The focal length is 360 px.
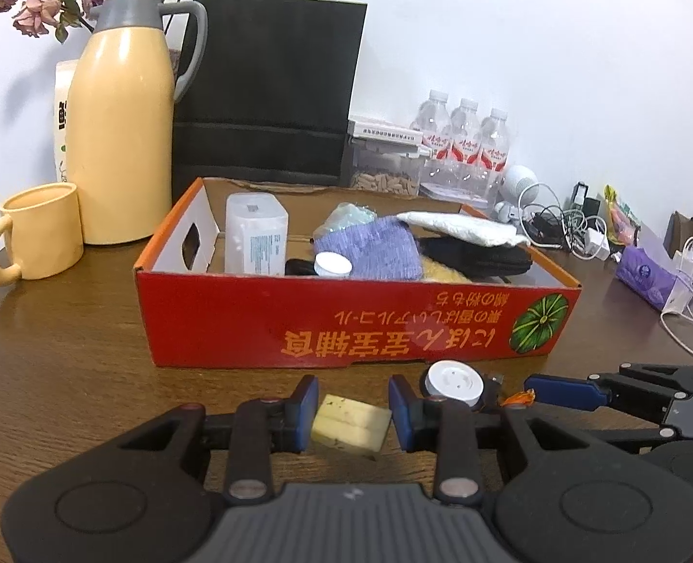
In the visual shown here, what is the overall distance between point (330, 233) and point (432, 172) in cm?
33.6

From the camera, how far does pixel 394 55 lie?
0.54 m

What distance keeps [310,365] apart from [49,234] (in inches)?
11.45

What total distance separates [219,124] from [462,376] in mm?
449

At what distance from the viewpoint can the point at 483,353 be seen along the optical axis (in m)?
0.27

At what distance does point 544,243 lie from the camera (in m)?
0.64

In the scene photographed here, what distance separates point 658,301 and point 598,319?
217 millimetres

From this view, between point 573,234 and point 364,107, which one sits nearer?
point 364,107

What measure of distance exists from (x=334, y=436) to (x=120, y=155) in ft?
1.19

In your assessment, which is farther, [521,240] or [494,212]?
[494,212]

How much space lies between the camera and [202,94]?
43.5 centimetres

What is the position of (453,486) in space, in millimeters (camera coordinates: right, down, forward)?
(20, 39, 58)

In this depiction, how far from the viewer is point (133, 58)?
28.2cm

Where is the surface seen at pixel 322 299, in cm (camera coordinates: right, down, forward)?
(-1.4, 1.0, 20.7)

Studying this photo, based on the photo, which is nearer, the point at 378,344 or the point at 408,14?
the point at 378,344

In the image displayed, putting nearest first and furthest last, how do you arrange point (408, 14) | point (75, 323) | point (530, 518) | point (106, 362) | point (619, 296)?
point (530, 518)
point (106, 362)
point (75, 323)
point (619, 296)
point (408, 14)

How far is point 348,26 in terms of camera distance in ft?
1.35

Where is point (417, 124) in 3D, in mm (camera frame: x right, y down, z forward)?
(124, -282, 594)

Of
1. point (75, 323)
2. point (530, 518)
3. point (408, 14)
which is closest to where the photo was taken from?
point (530, 518)

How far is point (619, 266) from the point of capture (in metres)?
0.54

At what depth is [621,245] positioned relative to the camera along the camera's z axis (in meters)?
0.67

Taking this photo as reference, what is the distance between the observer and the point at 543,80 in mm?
584

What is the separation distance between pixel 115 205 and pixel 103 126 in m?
0.09
